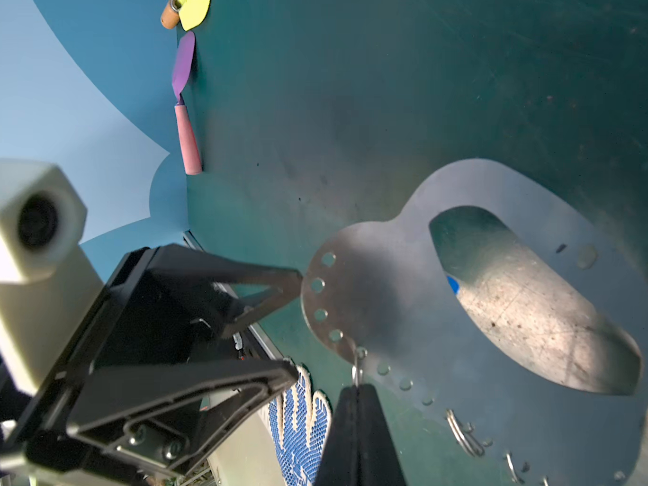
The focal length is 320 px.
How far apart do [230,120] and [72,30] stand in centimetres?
32.8

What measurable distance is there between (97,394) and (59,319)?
0.125 ft

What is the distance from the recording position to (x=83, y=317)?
0.161m

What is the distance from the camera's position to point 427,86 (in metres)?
0.174

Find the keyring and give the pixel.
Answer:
[388, 292]

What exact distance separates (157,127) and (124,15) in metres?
0.170

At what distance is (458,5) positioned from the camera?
151 mm

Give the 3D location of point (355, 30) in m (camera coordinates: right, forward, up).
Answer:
(0.023, 0.212, 0.140)

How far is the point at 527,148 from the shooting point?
0.453ft

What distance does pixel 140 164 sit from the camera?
63.7 centimetres

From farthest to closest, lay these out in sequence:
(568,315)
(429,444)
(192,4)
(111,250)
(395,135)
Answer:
(111,250)
(192,4)
(429,444)
(395,135)
(568,315)

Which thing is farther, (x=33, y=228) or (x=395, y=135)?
(x=395, y=135)

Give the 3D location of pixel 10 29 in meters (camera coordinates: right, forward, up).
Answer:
(-0.451, 0.486, 0.290)

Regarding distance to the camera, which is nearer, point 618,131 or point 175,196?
point 618,131

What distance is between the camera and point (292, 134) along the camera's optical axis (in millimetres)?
301

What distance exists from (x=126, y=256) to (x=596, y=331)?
0.757 feet

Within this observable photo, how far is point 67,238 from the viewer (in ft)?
0.429

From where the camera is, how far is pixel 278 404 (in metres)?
0.429
